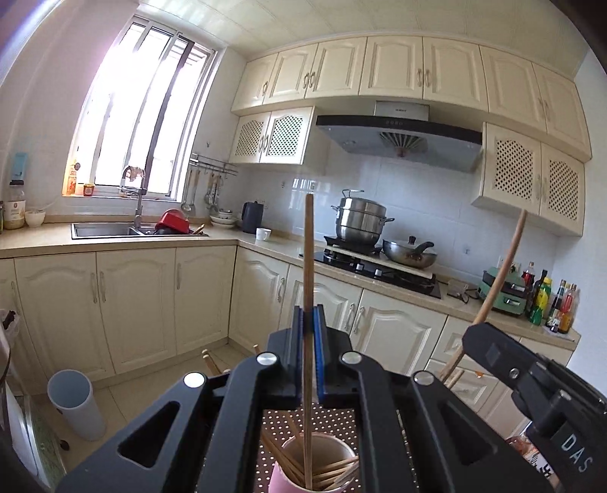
### How much more remote from the camera is the steel pot at (360,220) than the wok at (410,256)?
0.17 metres

### How much more remote from the camera is the kettle at (252,217) than the sink at (106,229)?
0.82 metres

### How much more remote from the camera is the point at (272,172) than the point at (375,77)?
0.85 metres

